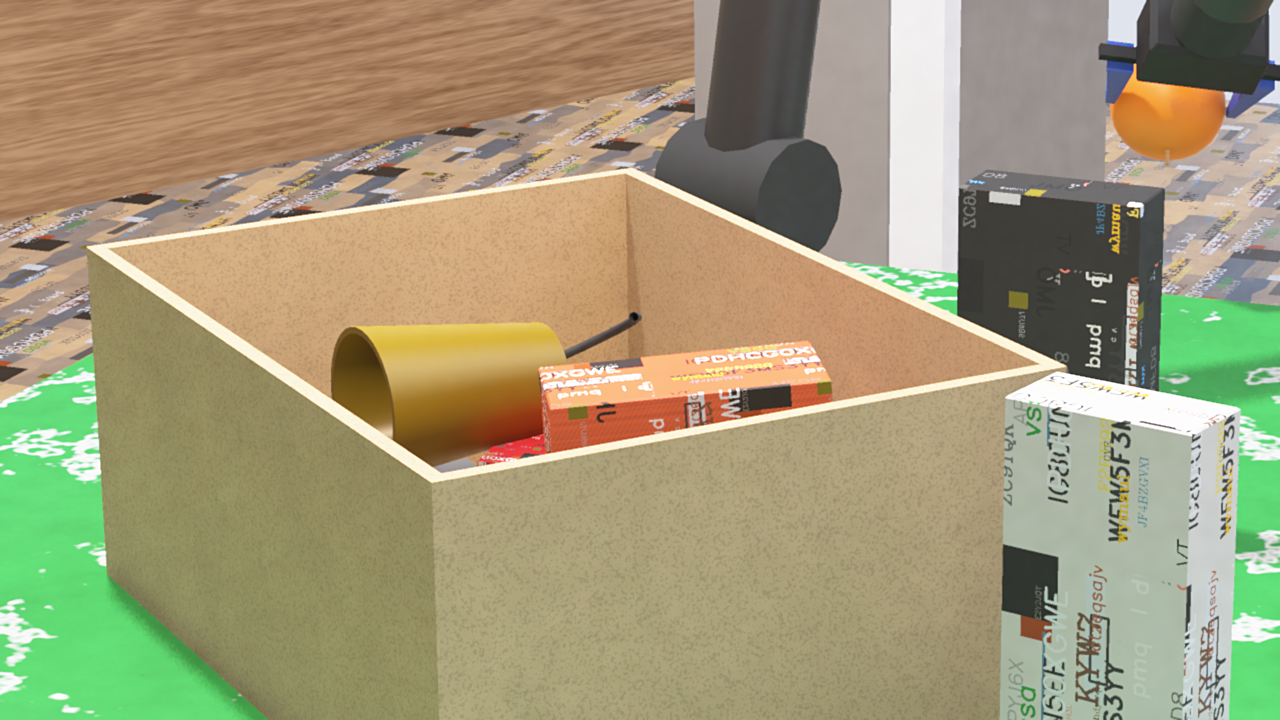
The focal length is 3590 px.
I'm wondering how far the surface at (919, 537) is from the surface at (483, 5).
[A] 4.5m
[B] 2.0m
[C] 6.7m
[D] 3.0m
Answer: A
How far off is the surface at (619, 298) from whoever took this picture?
[A] 1.9m
[B] 1.0m
Answer: A
Would the cup at (445, 384) be farther from the viewpoint than the surface at (483, 5)?
[A] Yes
[B] No
Answer: B
What is the Euclidean distance between the surface at (1198, 543) and the surface at (460, 434)?
[A] 0.4m
[B] 0.6m
Answer: A
If you stretched a string from the surface at (454, 401) straight to the surface at (619, 298), how long would it be?
[A] 0.5m
[B] 0.8m
[C] 0.2m
[D] 0.3m
Answer: D
So how far away from us is the surface at (947, 417) in this picture?
[A] 1.5m
[B] 3.1m
[C] 6.3m
Answer: A
how about the surface at (919, 537), is it farther than 0.77m from the camera
[A] Yes
[B] No
Answer: A
